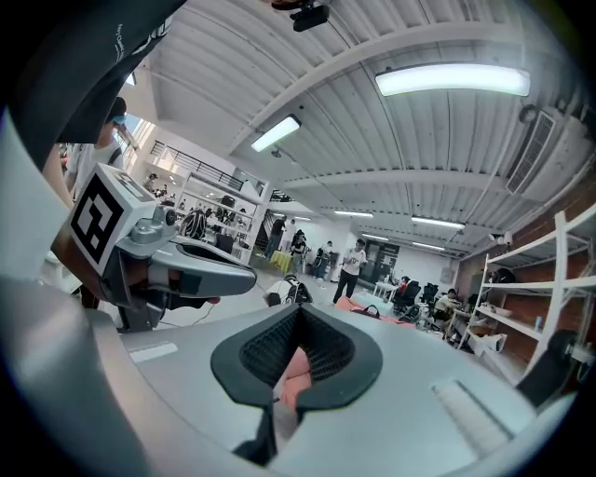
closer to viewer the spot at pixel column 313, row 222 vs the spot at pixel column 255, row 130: the spot at pixel column 255, row 130
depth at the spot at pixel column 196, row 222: 166 centimetres
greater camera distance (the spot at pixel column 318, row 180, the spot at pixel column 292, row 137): the spot at pixel column 318, row 180
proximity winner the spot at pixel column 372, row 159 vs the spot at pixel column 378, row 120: the spot at pixel column 378, row 120
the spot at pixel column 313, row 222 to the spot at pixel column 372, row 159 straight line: 426 centimetres
